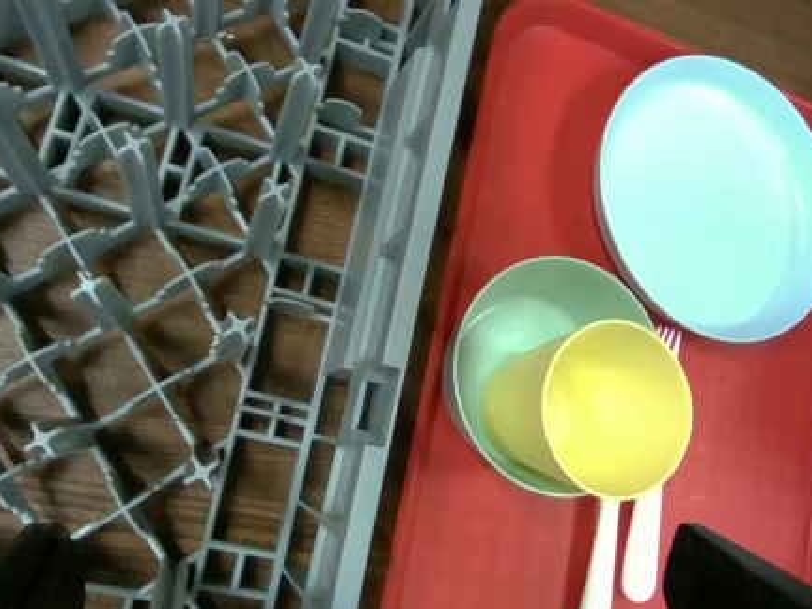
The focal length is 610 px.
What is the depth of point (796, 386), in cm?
40.3
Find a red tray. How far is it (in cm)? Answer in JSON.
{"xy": [493, 542], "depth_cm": 33.3}
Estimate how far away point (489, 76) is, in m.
0.358
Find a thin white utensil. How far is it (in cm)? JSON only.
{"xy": [640, 570], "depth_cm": 34.5}
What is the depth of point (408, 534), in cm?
31.7
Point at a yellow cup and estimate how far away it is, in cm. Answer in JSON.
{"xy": [589, 397], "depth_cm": 32.0}
